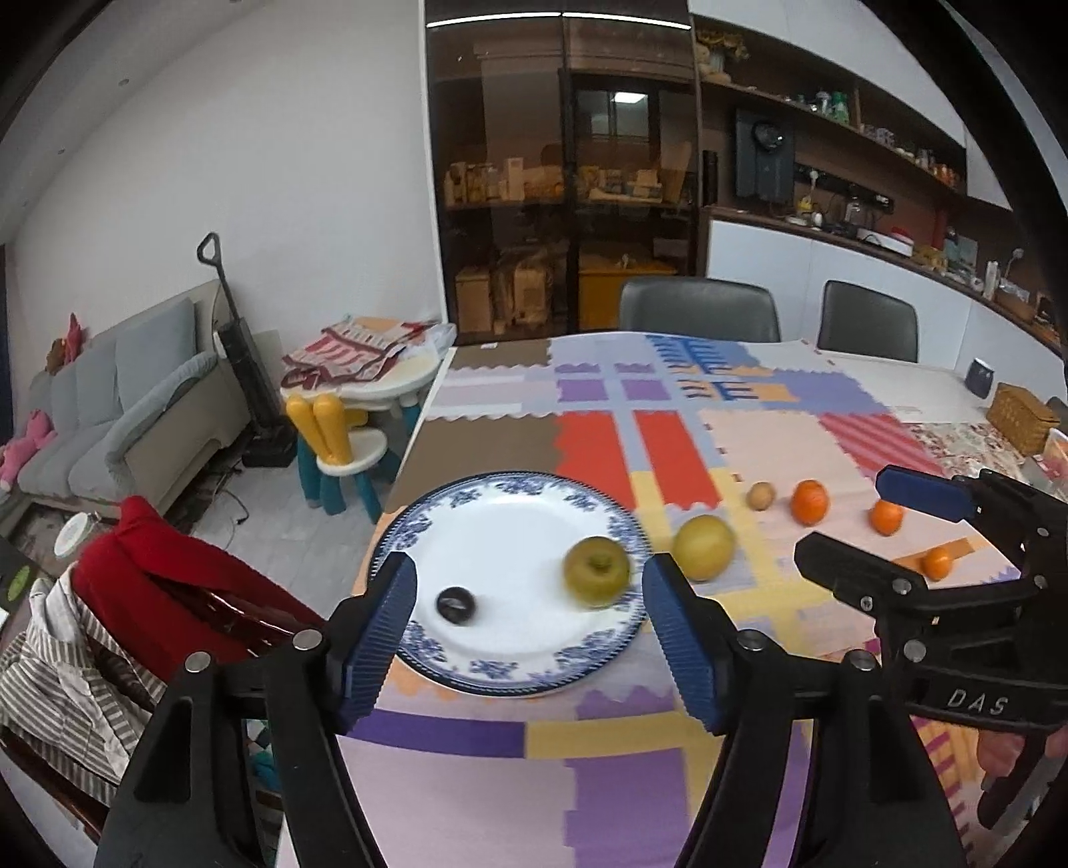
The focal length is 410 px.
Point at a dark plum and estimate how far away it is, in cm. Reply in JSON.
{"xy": [456, 605], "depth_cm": 25.5}
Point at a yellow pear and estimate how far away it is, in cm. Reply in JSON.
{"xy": [703, 548], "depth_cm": 26.7}
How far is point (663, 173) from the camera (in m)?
1.054
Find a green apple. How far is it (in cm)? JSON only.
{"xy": [596, 571], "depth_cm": 25.1}
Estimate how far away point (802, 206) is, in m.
1.149
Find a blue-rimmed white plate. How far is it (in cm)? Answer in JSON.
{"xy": [514, 508], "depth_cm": 35.8}
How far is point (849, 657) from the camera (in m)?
0.063
